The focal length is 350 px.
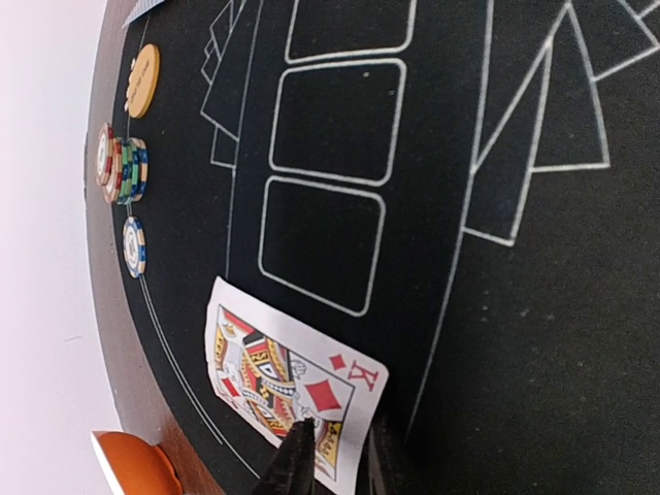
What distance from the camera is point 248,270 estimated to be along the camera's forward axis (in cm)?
12.2

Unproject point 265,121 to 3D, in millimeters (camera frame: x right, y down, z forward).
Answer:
(-25, -46, 109)

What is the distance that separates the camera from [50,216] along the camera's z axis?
30.8cm

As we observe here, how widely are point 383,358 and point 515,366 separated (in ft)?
0.115

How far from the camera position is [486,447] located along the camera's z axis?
0.238 feet

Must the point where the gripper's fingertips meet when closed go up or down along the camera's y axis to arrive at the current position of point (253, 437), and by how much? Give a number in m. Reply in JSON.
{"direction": "down", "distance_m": 0.028}

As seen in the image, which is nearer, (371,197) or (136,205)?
(371,197)

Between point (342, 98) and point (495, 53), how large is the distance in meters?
0.042

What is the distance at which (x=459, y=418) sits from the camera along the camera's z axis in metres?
0.077

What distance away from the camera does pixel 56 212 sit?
312mm

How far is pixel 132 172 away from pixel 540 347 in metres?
0.205

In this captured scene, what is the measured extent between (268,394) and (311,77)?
0.108 m

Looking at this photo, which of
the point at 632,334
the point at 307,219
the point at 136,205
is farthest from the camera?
the point at 136,205

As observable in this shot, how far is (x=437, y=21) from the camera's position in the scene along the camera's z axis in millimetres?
68

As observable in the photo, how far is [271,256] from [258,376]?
0.046 meters

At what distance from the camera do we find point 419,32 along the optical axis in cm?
7.1

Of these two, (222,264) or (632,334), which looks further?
(222,264)

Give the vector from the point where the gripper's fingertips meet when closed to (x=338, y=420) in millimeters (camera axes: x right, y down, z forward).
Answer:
(-1, -2, 5)

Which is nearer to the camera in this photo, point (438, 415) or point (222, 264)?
point (438, 415)

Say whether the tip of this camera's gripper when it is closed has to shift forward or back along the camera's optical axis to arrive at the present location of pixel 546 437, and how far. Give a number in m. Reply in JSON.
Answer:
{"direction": "back", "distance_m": 0.031}

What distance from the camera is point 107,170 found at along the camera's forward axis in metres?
0.171

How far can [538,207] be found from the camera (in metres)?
0.061

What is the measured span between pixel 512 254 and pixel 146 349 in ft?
0.772

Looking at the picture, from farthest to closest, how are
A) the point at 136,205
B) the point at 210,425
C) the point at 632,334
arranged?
the point at 136,205
the point at 210,425
the point at 632,334

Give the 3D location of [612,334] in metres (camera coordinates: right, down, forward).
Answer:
(0.054, 0.015, 0.053)

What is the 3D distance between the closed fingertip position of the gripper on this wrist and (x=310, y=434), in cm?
1.2

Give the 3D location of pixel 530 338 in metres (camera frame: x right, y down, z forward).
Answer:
(0.040, 0.017, 0.065)
